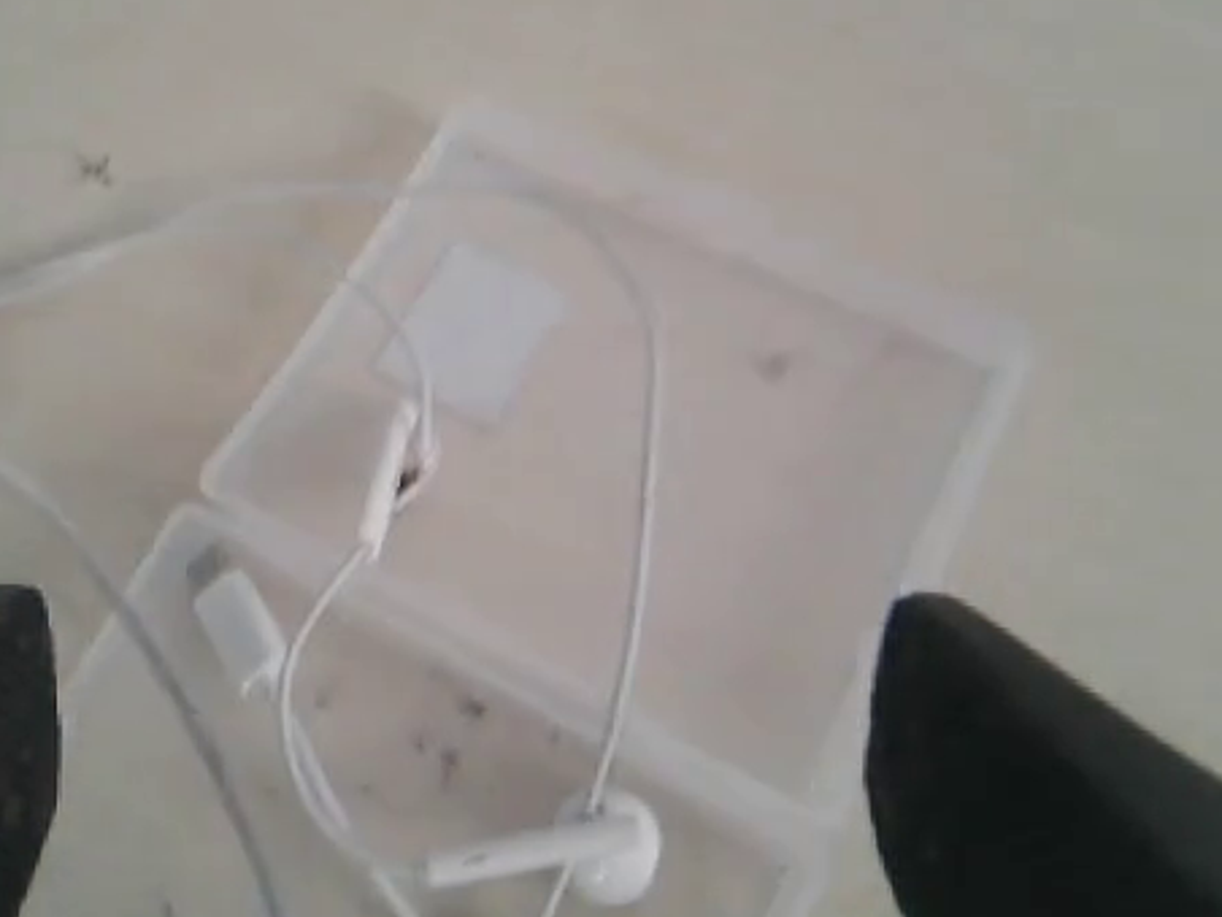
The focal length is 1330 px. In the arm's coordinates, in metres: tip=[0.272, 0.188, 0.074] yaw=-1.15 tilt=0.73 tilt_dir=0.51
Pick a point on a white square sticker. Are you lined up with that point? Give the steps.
White square sticker: pixel (474, 331)
Where the gripper would land, going straight down: (494, 745)
Offset right in the picture: about -0.004 m
Offset up in the picture: about 0.073 m
Picture right, in the arm's axes = (cos(yaw), sin(yaw)) = (cos(-1.15), sin(-1.15)) = (0.408, -0.913)
Picture up, in the arm's axes = (-sin(yaw), cos(yaw)) = (0.913, 0.408)
Move = offset right * picture right + offset up * picture up = -0.004 * (0.408, -0.913) + 0.073 * (0.913, 0.408) = (0.065, 0.033) m
Goal = tip + move = (0.272, 0.188) + (0.065, 0.033) = (0.337, 0.221) m
Distance to move = sqrt(0.065^2 + 0.033^2) = 0.073 m
Lined up (within 0.02 m)? 0.073 >= 0.02, so no
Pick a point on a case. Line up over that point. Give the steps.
Case: pixel (820, 453)
Where the gripper would land, going straight down: (494, 745)
Offset right in the picture: about 0.057 m
Offset up in the picture: about 0.049 m
Picture right, in the arm's axes = (cos(yaw), sin(yaw)) = (cos(-1.15), sin(-1.15)) = (0.408, -0.913)
Picture up, in the arm's axes = (-sin(yaw), cos(yaw)) = (0.913, 0.408)
Move = offset right * picture right + offset up * picture up = 0.057 * (0.408, -0.913) + 0.049 * (0.913, 0.408) = (0.068, -0.032) m
Goal = tip + move = (0.272, 0.188) + (0.068, -0.032) = (0.340, 0.156) m
Distance to move = sqrt(0.068^2 + (-0.032)^2) = 0.075 m
Lined up to begin with (within 0.02 m)? 0.075 >= 0.02, so no
